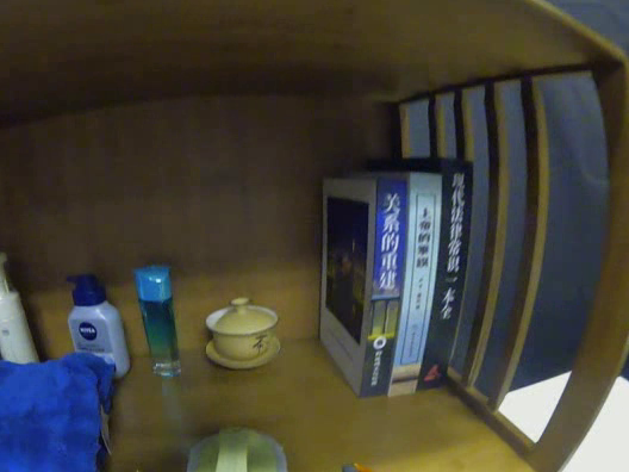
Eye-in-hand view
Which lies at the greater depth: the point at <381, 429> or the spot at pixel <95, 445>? The point at <381, 429>.
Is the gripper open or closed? Can't tell from this view
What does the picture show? It shows a wooden shelf with bottles, a lidded tea cup, a blue cloth and some upright books.
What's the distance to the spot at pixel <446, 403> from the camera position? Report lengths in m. 0.355 m.
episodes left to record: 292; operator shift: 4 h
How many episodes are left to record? 292 episodes
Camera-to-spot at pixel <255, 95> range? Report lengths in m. 0.450 m.
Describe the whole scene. A wooden shelf holds several bottles, a lidded cup on a saucer, and three books with Chinese titles standing upright at the right. A bright blue cloth lies at the lower left. The right side of the shelf has wooden slats with gaps between them.
